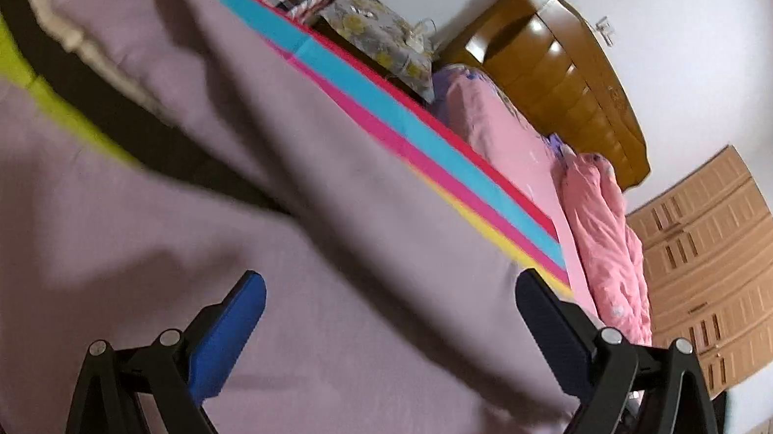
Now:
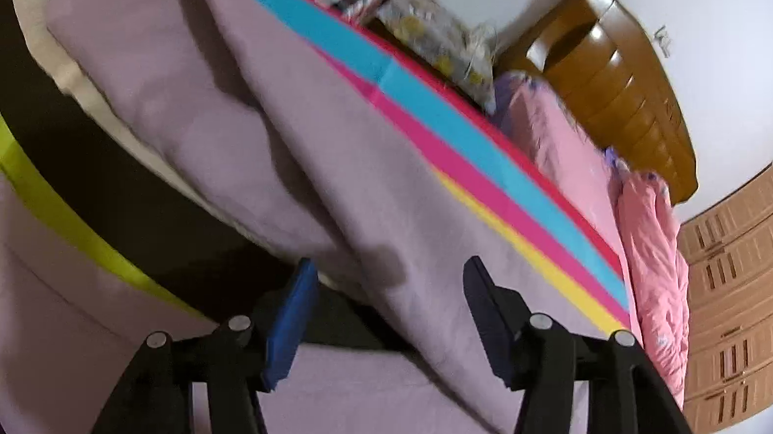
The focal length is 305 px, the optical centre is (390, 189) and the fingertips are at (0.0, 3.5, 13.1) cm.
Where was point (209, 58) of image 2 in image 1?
[172, 32]
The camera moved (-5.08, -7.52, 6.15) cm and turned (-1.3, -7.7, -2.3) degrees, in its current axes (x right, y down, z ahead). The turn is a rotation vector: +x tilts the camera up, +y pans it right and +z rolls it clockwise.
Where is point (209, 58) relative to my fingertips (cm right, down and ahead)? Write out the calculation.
Match in image 1: (172, 32)
Lens distortion: too large to triangulate
Estimated depth ≈ 15.3 cm
Right of the camera ≈ -11.4 cm
Down from the camera ≈ -8.2 cm
Offset = (right, down, depth) − fingertips = (-11.4, -8.2, 15.3) − (0.0, 3.5, 13.1) = (-11.4, -11.7, 2.2) cm
Between the fingers? no
